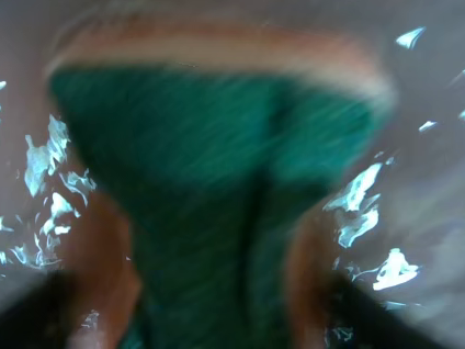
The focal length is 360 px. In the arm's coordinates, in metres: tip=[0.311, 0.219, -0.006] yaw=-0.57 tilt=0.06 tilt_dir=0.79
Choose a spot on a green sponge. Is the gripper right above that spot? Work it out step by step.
Green sponge: pixel (216, 149)
Going straight down, the gripper lands at: (195, 278)
Error right in the image ~ 0.005 m
Error up in the image ~ 0.035 m
Image right, in the arm's axes = (cos(yaw), sin(yaw)) = (cos(-0.57), sin(-0.57)) = (0.842, -0.540)
Image up, in the arm's axes = (-sin(yaw), cos(yaw)) = (0.540, 0.842)
Move = error right * image right + error up * image up = 0.005 * (0.842, -0.540) + 0.035 * (0.540, 0.842) = (0.023, 0.027) m
Goal = tip + move = (0.311, 0.219) + (0.023, 0.027) = (0.334, 0.246) m
Distance to move = sqrt(0.023**2 + 0.027**2) = 0.035 m
Lined up (within 0.02 m)? 0.035 >= 0.02, so no
